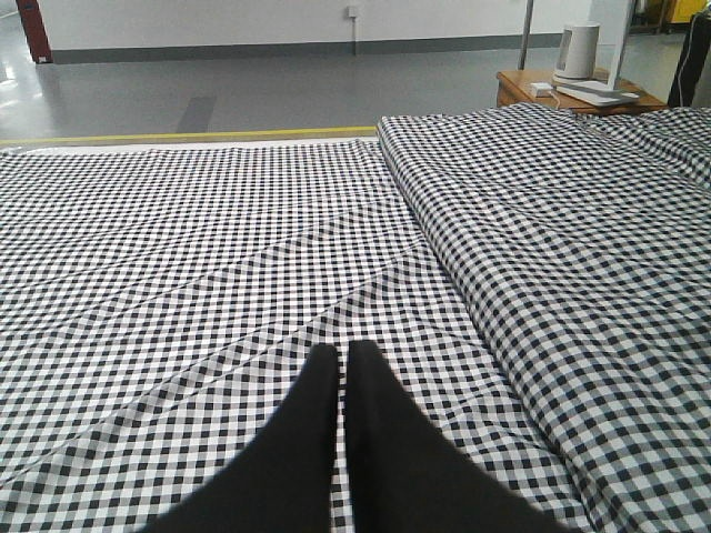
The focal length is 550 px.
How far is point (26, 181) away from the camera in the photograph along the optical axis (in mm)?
1289

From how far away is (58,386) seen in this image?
2.324ft

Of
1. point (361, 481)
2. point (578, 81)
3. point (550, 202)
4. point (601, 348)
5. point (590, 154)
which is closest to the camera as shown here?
point (361, 481)

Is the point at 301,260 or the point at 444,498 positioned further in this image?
the point at 301,260

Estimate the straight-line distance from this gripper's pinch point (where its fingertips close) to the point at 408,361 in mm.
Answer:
641

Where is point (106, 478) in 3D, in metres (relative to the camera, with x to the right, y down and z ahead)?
(-0.251, 0.251, 0.589)

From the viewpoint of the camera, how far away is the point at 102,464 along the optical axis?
1.978 feet

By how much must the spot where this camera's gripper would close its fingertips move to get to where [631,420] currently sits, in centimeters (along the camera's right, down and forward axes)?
(28.4, 14.4, 42.3)

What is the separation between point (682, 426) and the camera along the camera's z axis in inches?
21.19

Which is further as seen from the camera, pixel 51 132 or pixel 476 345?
pixel 51 132

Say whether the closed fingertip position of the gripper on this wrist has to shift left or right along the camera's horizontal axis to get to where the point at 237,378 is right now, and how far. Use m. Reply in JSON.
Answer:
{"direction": "left", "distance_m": 0.136}

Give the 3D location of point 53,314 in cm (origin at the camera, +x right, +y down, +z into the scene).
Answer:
(-44.2, 11.0, 84.7)

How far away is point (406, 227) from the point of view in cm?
105.9

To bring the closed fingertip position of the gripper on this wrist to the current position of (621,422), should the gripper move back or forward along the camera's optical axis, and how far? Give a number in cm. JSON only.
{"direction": "forward", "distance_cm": 42.3}

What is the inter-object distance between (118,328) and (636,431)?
0.674 metres

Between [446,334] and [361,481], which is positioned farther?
[446,334]

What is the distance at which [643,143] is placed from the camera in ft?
4.216

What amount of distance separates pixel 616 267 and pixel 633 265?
0.92 inches

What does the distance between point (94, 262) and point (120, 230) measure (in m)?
0.115

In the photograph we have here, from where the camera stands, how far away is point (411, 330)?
2.607ft

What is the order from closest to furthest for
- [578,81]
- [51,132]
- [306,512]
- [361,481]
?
[306,512] → [361,481] → [578,81] → [51,132]

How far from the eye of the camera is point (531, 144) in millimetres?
1181

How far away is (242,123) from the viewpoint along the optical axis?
324.2cm

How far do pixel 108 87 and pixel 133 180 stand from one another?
3112 millimetres

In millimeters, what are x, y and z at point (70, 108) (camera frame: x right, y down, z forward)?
(-1767, -878, 3599)

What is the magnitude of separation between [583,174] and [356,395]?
1.056 metres

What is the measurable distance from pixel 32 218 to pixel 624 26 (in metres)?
1.685
